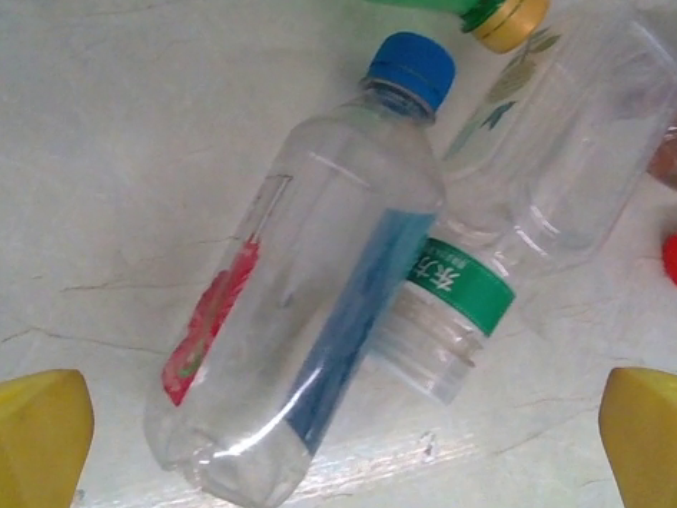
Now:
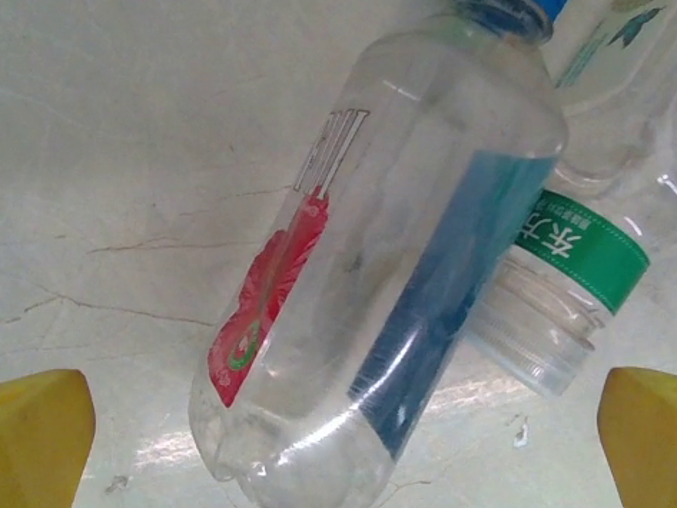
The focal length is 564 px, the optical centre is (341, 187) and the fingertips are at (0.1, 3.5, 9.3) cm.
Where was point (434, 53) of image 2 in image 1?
[343, 134]
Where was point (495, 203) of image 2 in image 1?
[391, 248]
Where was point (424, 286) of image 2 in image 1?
[336, 314]
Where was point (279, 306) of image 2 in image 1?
[220, 325]
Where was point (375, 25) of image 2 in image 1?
[302, 108]
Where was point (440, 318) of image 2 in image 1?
[348, 339]
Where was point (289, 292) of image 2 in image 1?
[228, 315]
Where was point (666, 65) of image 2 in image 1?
[517, 143]
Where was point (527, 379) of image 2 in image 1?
[421, 390]
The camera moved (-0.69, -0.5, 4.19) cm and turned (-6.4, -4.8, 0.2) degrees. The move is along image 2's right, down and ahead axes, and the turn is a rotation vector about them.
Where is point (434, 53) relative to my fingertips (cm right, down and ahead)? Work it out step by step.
Same point in image 1: (343, 134)
Lens distortion: small
Corrected for the turn = (343, 134) rotated by (6.4, 4.8, -0.2) degrees = (391, 69)
Shift in x = 391 - 434 = -43 px
Pixels from centre = 391 - 341 = 50 px
Depth = (focal length * move right - pixels from centre * move ahead) / shift = (564 * (-0.69) - 50 * 4.19) / (-43) = (-389.16 - 209.5) / (-43) = -598.66 / (-43) = 13.9 cm
Right of the camera = (x - centre x) * depth / focal length = (434 - 341) * 13.9 / 564 = 2.3 cm
Down from the camera = (y - centre y) * depth / focal length = (53 - 187) * 13.9 / 564 = -3.3 cm
From the fingertips = (right, down, depth) - fingertips = (2.3, -3.3, 13.9) - (0.1, 3.5, 9.3) = (2.2, -6.8, 4.6) cm
Would closing now pinch that exact spot? no
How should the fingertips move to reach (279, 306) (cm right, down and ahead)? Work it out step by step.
Same point in image 1: (220, 325)
Lens distortion: small
Corrected for the turn = (220, 325) rotated by (6.4, 4.8, -0.2) degrees = (271, 259)
Shift in y = 259 - 306 = -47 px
Pixels from centre = 259 - 187 = 72 px
Depth = (focal length * move down - pixels from centre * move ahead) / shift = (564 * (-0.5) - 72 * 4.19) / (-47) = (-282 - 301.68) / (-47) = -583.68 / (-47) = 12.4 cm
Right of the camera = (x - centre x) * depth / focal length = (279 - 341) * 12.4 / 564 = -1.4 cm
Down from the camera = (y - centre y) * depth / focal length = (306 - 187) * 12.4 / 564 = 2.6 cm
From the fingertips = (right, down, depth) - fingertips = (-1.4, 2.6, 12.4) - (0.1, 3.5, 9.3) = (-1.5, -0.9, 3.1) cm
Would closing now pinch that exact spot? no
